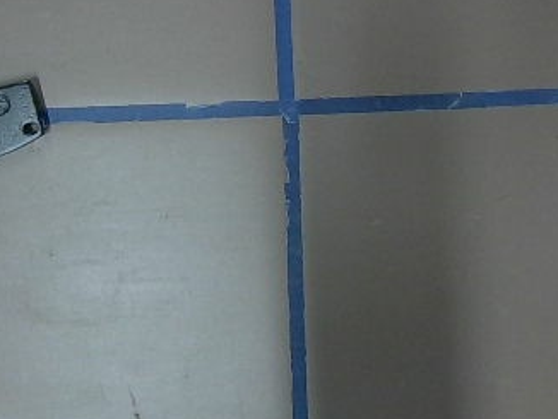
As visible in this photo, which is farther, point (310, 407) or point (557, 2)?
point (310, 407)

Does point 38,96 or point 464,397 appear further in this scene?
point 464,397

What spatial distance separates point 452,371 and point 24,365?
0.27m

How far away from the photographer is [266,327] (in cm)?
50.7

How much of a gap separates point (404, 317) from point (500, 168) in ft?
0.36

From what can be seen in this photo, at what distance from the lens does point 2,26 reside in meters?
0.48

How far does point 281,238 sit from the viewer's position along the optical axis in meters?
0.50

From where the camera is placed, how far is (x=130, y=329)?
50.5 centimetres

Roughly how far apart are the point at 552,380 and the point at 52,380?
1.040 feet

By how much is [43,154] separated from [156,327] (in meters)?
0.13

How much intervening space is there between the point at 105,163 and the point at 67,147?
25 millimetres

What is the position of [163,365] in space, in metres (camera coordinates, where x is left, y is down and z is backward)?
(0.073, 0.098, -0.509)

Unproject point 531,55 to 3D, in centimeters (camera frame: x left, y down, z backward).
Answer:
(-15.6, -9.5, -48.6)

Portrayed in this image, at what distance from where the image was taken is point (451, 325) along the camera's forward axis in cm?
50.9

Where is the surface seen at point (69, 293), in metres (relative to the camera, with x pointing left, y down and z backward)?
(0.131, 0.052, -0.501)

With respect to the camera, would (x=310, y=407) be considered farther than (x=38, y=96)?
Yes

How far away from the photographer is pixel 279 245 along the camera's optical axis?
0.50m

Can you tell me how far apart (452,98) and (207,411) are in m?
0.25

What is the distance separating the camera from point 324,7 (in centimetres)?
47.9

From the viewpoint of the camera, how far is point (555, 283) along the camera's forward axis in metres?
0.51

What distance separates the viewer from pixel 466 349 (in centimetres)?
51.2
